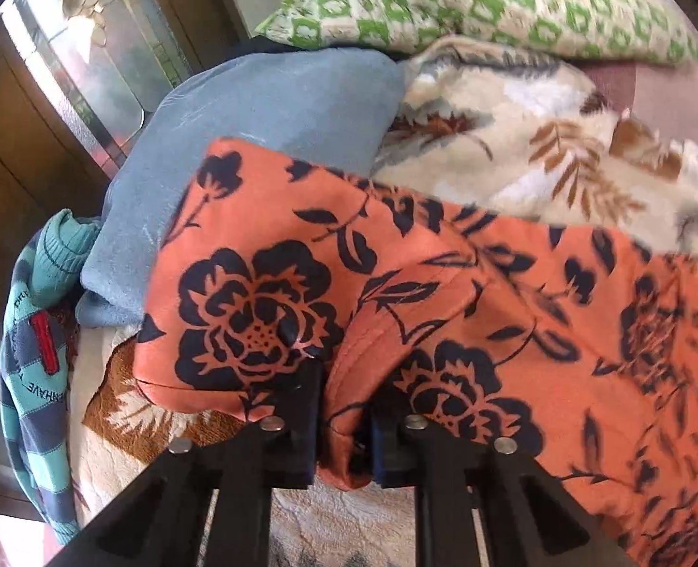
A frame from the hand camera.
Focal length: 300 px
[request] What's the distance to the spot at (270, 209) from the camera position?
[reply] I'd estimate 10.3 cm.
[request] The spot at (482, 152) — depth?
[reply] Looks like 19.0 cm.
[request] What's the depth to the spot at (554, 232)?
[reply] Roughly 13.6 cm from the viewpoint.
[request] Find the depth of the spot at (400, 55).
[reply] About 25.7 cm from the camera.
[request] How do the spot at (453, 410) and the spot at (501, 451) compare, which is closer to the camera?
[reply] It's the spot at (501, 451).
[request] Tell me how far it is between the spot at (400, 514) and the spot at (270, 209).
[reply] Close to 13.3 cm.
